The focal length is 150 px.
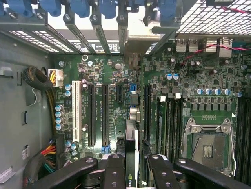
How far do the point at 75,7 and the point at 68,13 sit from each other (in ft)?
0.037

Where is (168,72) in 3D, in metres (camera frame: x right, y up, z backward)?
(0.065, 0.035, -0.229)

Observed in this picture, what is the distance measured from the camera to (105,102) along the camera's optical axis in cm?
22.7

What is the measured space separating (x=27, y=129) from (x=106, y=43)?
5.24 inches

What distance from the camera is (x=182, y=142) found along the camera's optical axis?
233 mm

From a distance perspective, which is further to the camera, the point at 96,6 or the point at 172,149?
the point at 172,149

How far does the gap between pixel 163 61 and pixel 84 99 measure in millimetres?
128

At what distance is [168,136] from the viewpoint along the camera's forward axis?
0.232m

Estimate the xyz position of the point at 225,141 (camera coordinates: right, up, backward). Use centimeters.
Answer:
(15.5, -6.9, -23.5)

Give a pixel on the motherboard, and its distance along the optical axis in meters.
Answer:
[114,71], 0.227 meters

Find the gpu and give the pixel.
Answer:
(132, 138)

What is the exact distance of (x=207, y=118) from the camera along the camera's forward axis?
0.233 metres

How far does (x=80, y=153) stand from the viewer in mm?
232

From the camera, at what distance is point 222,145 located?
23.5 centimetres

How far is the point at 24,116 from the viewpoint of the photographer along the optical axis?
17.0 cm

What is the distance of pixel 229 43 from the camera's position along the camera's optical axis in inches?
7.81

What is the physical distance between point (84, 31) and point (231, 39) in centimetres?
18.6

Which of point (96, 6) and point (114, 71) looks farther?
point (114, 71)

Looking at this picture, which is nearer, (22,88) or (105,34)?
(105,34)
